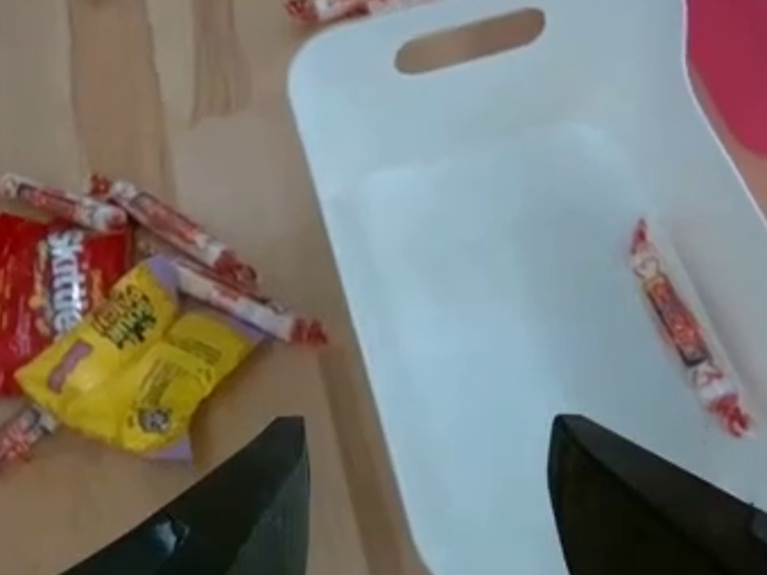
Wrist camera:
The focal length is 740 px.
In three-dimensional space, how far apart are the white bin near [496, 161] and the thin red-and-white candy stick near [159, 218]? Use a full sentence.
The distance separating the white bin near [496, 161] and the thin red-and-white candy stick near [159, 218] is roughly 14.5cm.

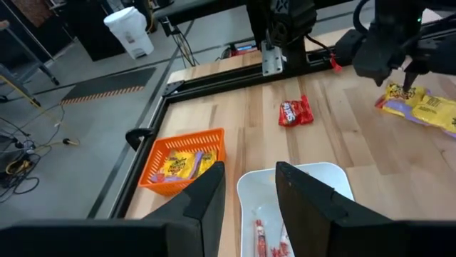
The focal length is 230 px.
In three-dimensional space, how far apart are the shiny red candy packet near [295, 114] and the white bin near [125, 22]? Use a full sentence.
The distance separating the shiny red candy packet near [295, 114] and the white bin near [125, 22] is roughly 340.2cm.

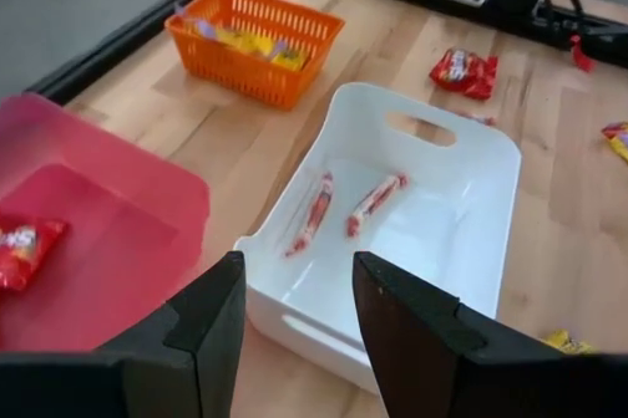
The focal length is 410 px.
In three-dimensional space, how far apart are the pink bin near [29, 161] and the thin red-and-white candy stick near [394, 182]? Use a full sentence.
The distance separating the pink bin near [29, 161] and the thin red-and-white candy stick near [394, 182] is roughly 31.0cm.

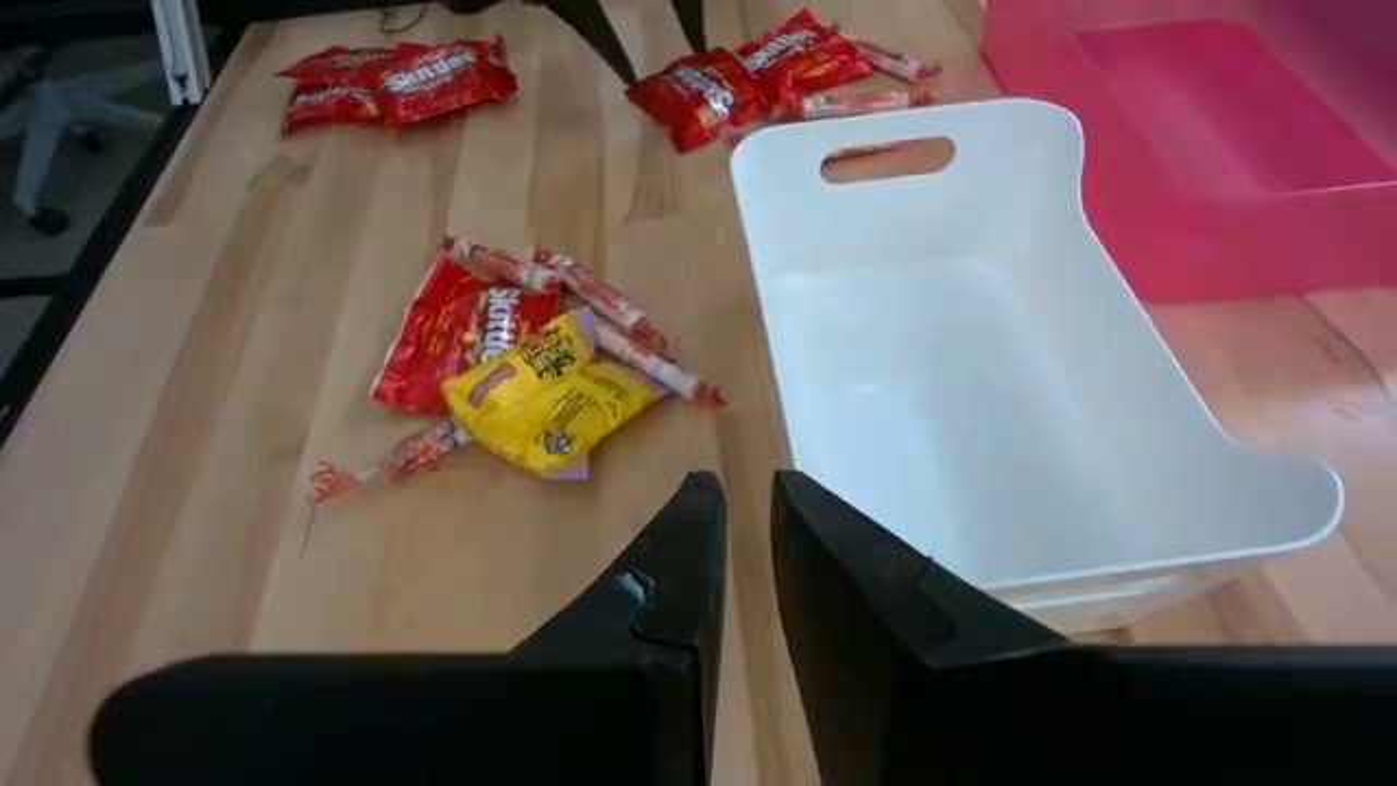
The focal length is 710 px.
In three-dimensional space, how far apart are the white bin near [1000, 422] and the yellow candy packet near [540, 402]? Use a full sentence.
The distance separating the white bin near [1000, 422] and the yellow candy packet near [540, 402] is roughly 18.4cm.

